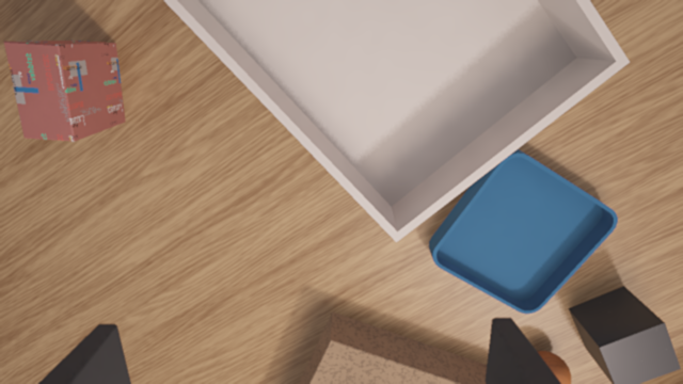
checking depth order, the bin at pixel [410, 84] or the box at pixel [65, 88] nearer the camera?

Going with the box.

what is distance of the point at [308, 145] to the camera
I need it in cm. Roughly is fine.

30 centimeters.

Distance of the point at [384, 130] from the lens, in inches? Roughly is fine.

14 inches, roughly.

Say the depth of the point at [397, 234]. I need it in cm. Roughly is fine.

The point at [397, 234] sits about 33 centimeters away.

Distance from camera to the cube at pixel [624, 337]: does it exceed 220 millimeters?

Yes.

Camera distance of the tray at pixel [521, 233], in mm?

Roughly 380 millimeters from the viewpoint.

